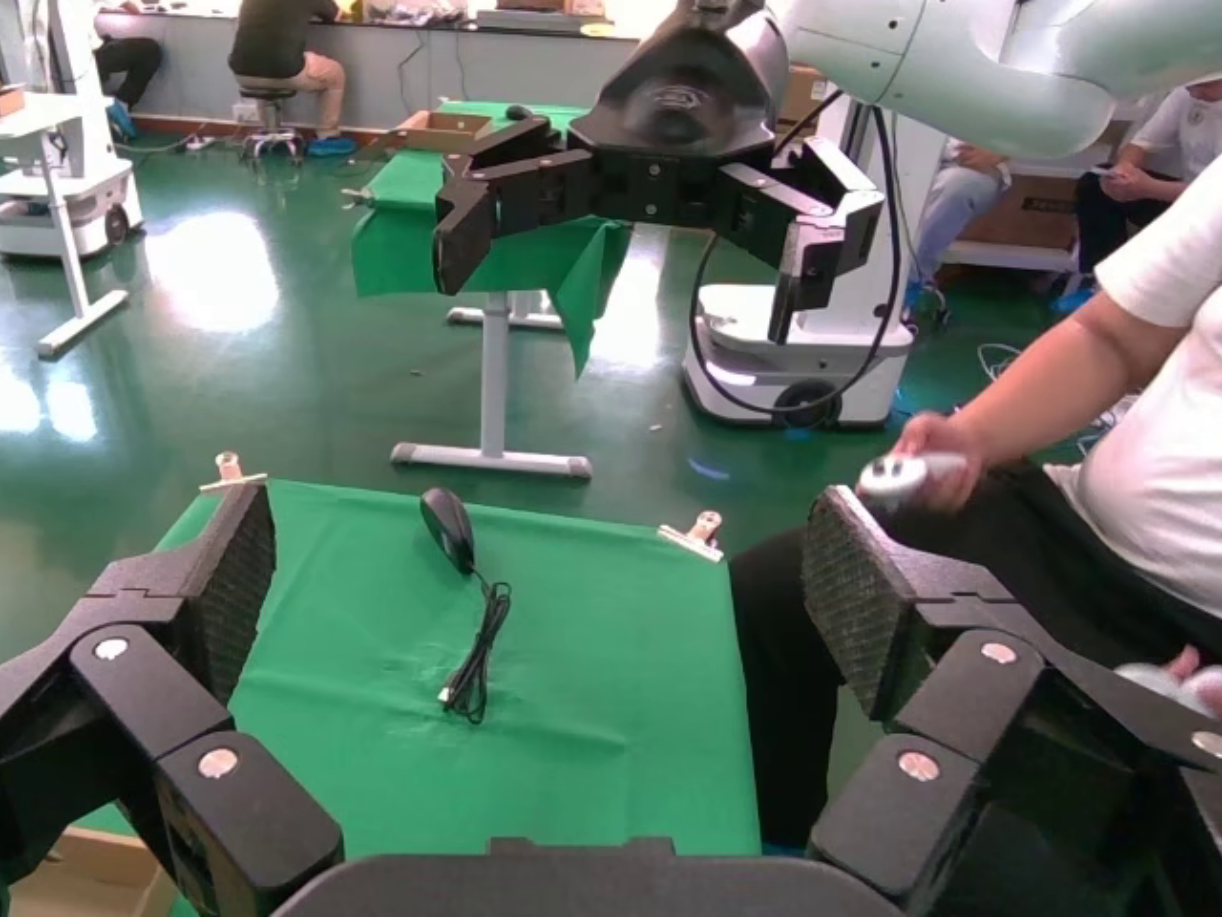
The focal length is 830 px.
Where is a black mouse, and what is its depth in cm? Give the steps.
Pixel: (443, 514)
Endpoints: (432, 489), (473, 571)
Size in pixels = sqrt((473 - 432)^2 + (571 - 489)^2) = 92 px
Actual size ≈ 9.9 cm
Depth = focal length * actual size / size in pixels = 830 * 9.9 / 92 = 89.3 cm
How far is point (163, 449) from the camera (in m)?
2.608
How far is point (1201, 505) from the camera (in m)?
0.684
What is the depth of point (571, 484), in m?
2.354
